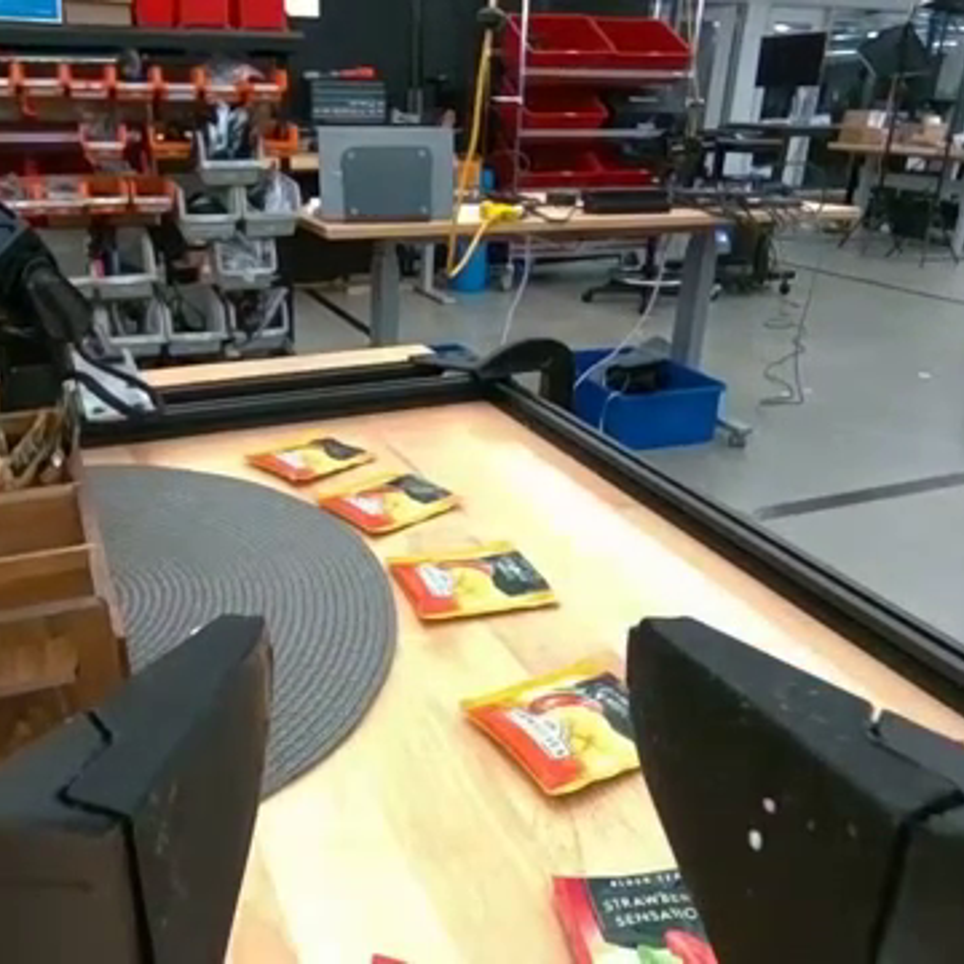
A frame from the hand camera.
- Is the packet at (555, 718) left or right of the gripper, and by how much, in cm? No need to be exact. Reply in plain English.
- Close to 7 cm right.
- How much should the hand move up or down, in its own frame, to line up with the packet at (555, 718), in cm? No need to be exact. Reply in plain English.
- Looks like 16 cm down.
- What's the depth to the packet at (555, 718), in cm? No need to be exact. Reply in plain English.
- Roughly 36 cm.
